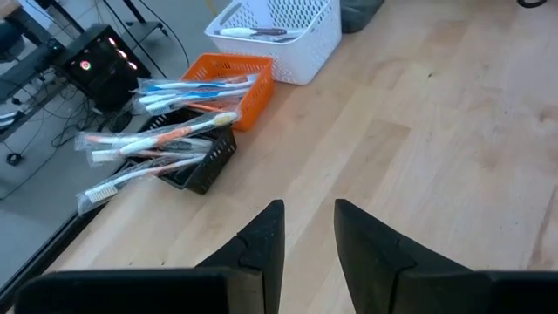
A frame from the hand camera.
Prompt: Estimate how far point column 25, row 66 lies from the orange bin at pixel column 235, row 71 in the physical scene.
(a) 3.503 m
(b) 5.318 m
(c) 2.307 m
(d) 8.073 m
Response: c

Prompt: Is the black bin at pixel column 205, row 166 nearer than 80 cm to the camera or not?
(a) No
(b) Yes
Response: b

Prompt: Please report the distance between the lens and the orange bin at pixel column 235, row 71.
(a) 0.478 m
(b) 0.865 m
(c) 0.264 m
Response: a

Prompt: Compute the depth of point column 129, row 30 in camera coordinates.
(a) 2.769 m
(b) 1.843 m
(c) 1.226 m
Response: a

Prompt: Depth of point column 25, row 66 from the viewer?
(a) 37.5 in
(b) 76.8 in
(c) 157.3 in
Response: b

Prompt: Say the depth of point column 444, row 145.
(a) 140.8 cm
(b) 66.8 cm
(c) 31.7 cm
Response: c

